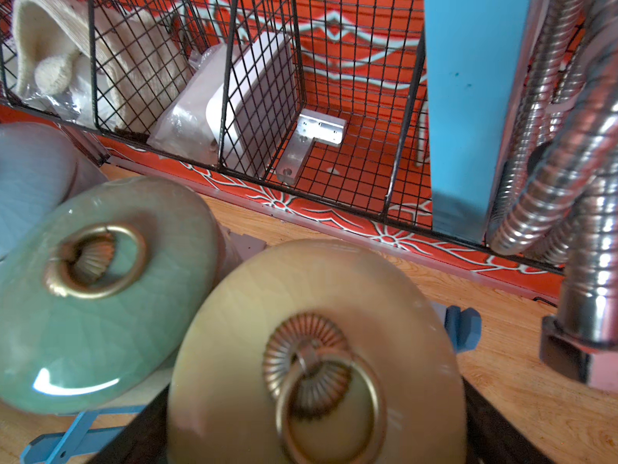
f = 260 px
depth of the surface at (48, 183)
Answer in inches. ~5 in
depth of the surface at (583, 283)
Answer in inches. ~3 in
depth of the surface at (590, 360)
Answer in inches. ~3 in
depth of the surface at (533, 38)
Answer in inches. ~3 in
